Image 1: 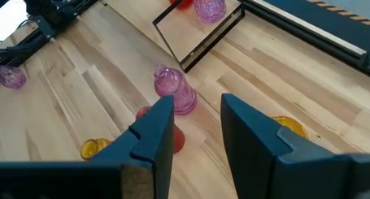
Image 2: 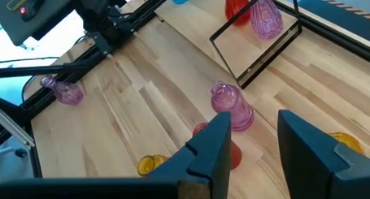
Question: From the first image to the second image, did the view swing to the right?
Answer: no

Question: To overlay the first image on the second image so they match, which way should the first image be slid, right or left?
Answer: right

